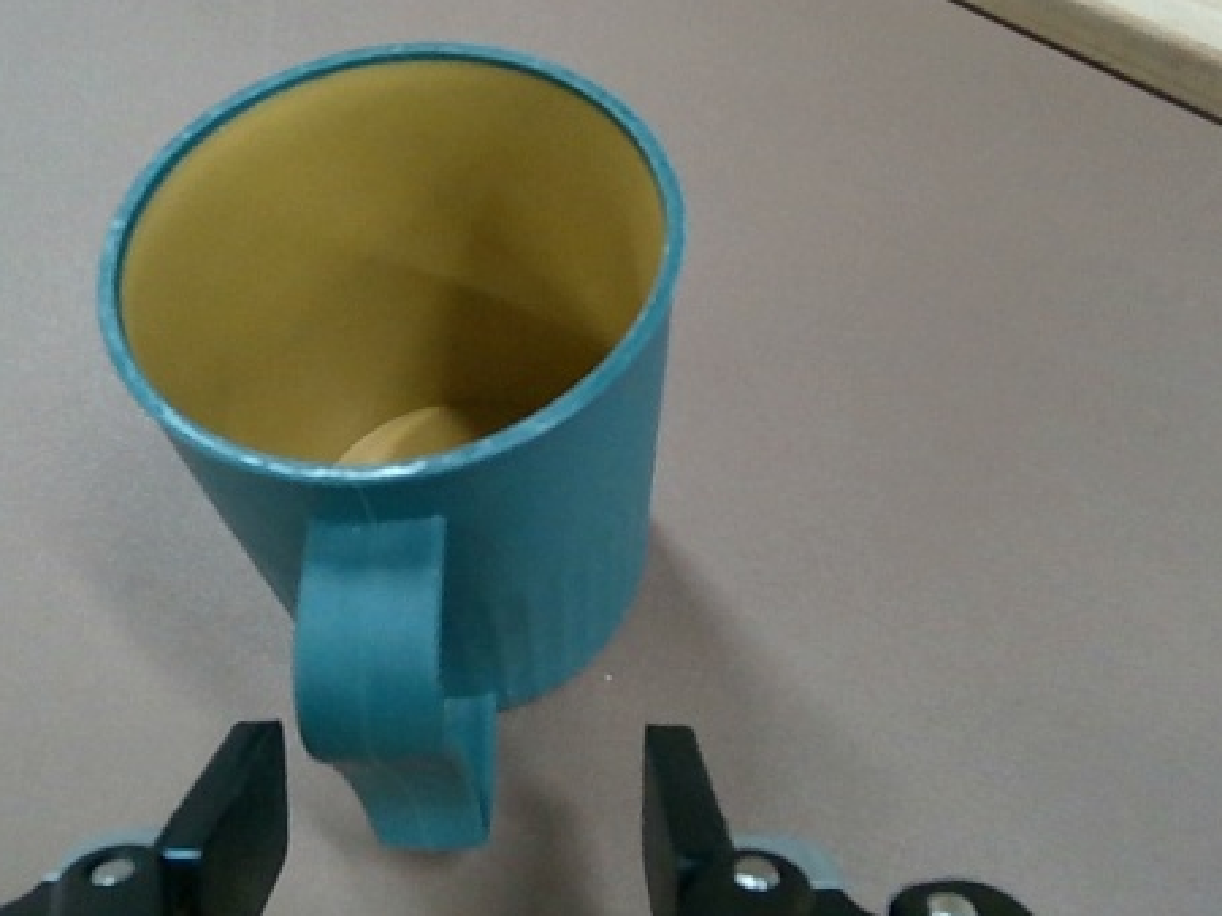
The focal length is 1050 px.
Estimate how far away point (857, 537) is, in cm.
22.3
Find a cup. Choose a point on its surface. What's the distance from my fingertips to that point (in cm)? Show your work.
Where the fingertips would meet: at (460, 815), depth: about 16.4 cm
Cup: at (388, 285), depth: about 21.1 cm
Forward = object depth - fingertip depth = 21.1 - 16.4 = 4.7 cm
Right of the fingertips: about -1.7 cm
Down from the fingertips: about -8.9 cm
Distance = sqrt(forward^2 + right^2 + down^2) = sqrt(4.7^2 + (-1.7)^2 + (-8.9)^2) = 10.2 cm
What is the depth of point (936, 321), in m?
0.255
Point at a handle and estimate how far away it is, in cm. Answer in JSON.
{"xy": [413, 746], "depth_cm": 12.9}
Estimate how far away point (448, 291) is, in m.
0.213
